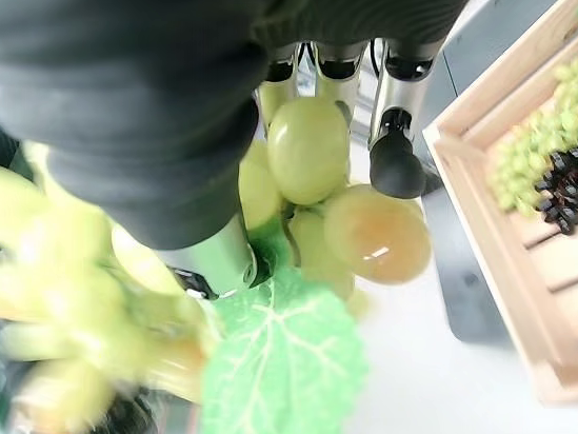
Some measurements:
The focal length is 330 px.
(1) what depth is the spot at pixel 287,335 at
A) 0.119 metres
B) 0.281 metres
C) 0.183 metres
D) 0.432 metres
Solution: A)
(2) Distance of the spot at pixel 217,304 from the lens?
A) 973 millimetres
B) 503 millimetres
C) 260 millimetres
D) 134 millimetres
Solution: D)
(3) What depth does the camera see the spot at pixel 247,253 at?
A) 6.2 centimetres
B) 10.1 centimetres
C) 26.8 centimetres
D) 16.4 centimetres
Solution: B)
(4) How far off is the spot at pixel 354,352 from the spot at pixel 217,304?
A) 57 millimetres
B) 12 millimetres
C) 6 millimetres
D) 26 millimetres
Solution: A)
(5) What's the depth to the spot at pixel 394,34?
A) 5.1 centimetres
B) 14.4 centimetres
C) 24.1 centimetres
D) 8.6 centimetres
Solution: D)
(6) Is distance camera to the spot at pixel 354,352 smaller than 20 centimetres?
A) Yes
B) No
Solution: A)
